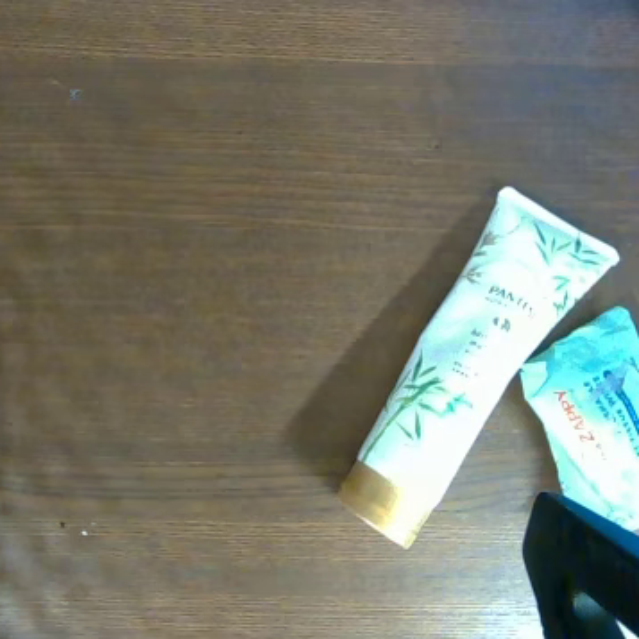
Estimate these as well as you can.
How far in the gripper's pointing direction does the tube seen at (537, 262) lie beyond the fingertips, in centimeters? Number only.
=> 24.3
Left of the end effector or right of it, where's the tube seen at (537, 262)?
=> right
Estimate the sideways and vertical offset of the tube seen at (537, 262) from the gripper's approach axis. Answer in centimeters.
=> right by 16.9 / down by 4.2
